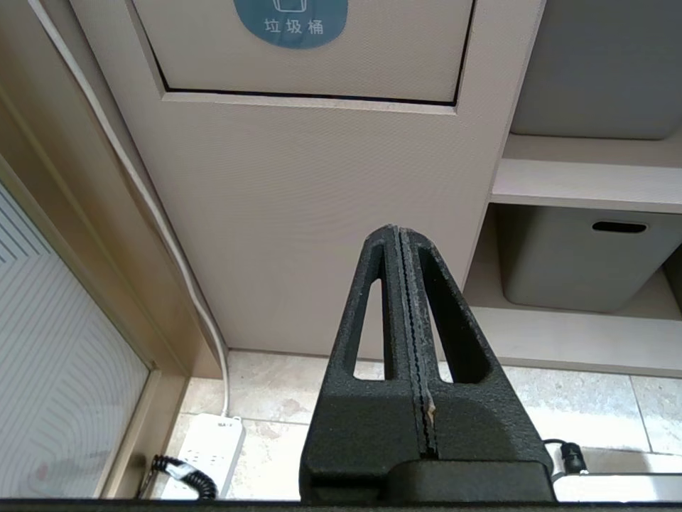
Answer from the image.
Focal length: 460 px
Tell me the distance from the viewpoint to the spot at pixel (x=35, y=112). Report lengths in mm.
459 mm
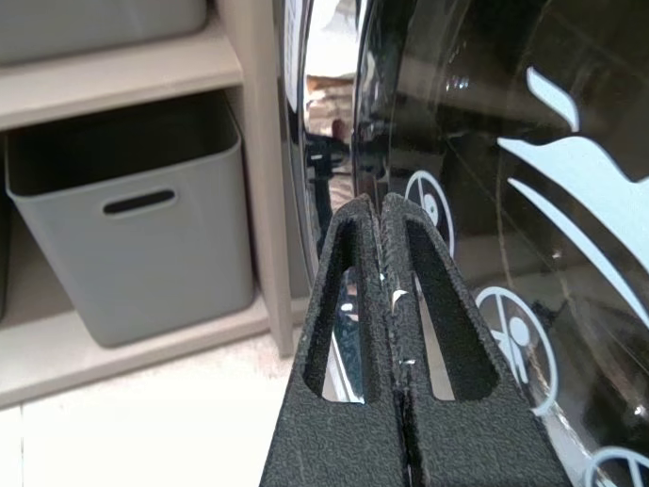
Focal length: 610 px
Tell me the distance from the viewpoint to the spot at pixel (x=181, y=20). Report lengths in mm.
633 mm
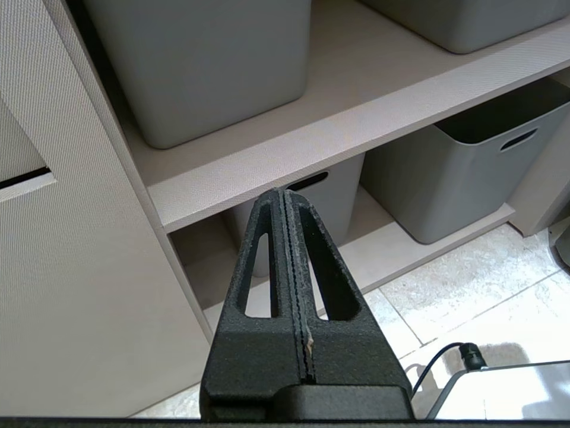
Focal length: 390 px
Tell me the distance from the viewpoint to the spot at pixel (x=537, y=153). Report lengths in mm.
806 mm
